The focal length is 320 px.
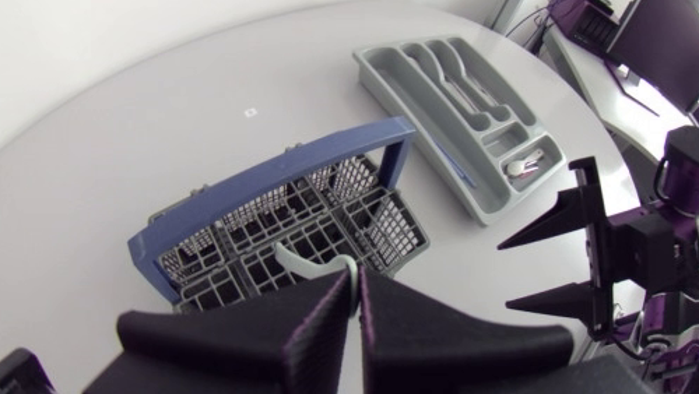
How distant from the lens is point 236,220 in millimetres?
259

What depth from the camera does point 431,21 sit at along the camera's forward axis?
0.73m

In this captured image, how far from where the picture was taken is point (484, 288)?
390mm

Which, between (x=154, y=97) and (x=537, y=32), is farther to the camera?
(x=537, y=32)

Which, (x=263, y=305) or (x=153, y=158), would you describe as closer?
(x=263, y=305)

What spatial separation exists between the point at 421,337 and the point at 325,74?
1.827 ft

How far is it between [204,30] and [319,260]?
58.8cm

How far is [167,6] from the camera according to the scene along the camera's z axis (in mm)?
457

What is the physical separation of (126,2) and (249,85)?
0.31 meters

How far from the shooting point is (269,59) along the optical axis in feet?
1.79

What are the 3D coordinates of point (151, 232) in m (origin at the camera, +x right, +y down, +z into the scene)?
(-0.111, 0.020, 0.152)

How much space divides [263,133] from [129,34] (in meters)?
0.38

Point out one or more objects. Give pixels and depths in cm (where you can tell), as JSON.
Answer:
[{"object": "grey cutlery basket", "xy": [284, 229], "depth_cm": 26.0}, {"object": "grey drawer organizer", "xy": [382, 67]}, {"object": "utensil", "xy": [308, 260]}]

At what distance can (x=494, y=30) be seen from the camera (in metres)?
0.80

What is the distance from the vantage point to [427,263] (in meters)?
0.40

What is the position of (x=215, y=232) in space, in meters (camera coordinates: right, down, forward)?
(-0.113, 0.030, 0.250)

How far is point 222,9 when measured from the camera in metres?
0.55

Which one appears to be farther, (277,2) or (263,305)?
(277,2)
